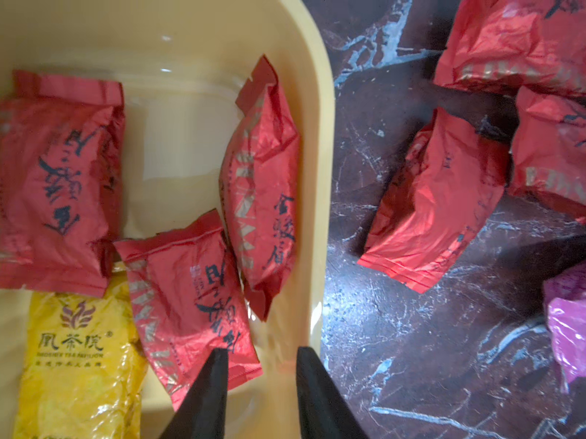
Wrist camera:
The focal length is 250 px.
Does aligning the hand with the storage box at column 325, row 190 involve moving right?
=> yes
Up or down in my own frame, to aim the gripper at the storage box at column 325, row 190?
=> Go up.
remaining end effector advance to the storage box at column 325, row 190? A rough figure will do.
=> I'd say 1 in.
